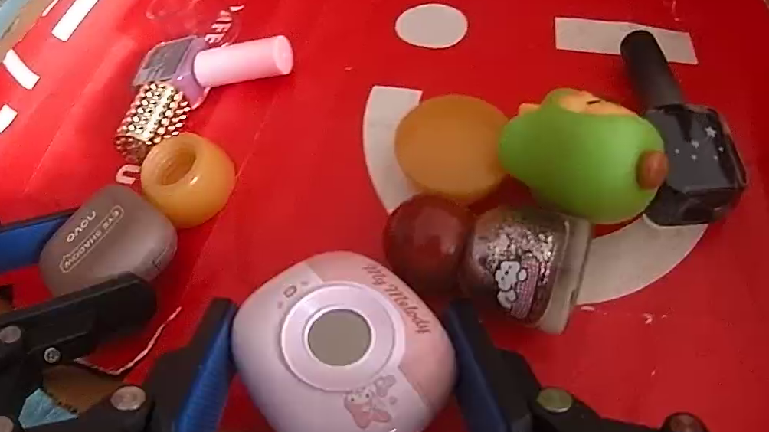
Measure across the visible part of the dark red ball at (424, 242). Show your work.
Physical span ≈ 2.3 cm
Edge pixels: (384, 231), (463, 254)
Span in pixels = √((463 - 384)² + (254 - 231)²) = 82 px
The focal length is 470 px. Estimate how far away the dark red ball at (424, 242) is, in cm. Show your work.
Distance = focal length × physical span / span in pixels = 470 × 2.3 / 82 = 13.2 cm
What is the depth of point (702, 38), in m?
0.154
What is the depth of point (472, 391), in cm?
8.8
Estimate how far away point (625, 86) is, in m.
0.155
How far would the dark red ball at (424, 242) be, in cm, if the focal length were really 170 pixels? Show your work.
Distance = focal length × physical span / span in pixels = 170 × 2.3 / 82 = 4.8 cm
